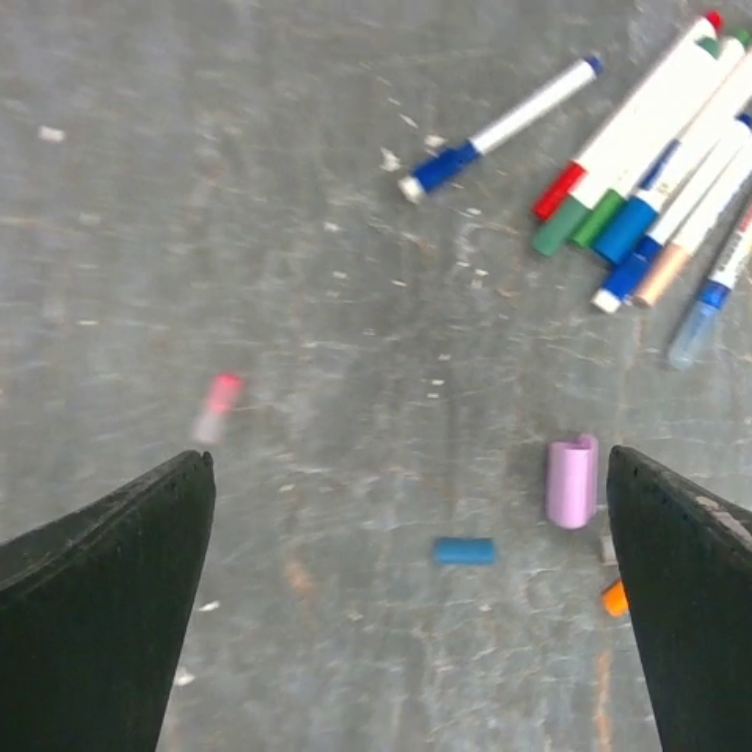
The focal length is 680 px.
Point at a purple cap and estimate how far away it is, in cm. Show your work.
Location: (574, 455)
Edges: (572, 442), (572, 528)
Span in the image = 528 − 442 = 86 px
True span ≈ 4.2 cm
Distance = focal length × true span / span in the image = 680 × 4.2 / 86 = 33.2 cm
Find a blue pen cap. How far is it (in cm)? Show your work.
Location: (629, 226)
Edges: (603, 258), (646, 204)
Span in the image = √((646 − 603)² + (258 − 204)²) = 69 px
True span ≈ 3.2 cm
Distance = focal length × true span / span in the image = 680 × 3.2 / 69 = 31.5 cm
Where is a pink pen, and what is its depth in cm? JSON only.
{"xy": [223, 395], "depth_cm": 37.4}
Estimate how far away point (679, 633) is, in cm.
10.8
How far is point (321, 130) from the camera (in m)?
0.360
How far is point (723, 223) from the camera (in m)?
0.325
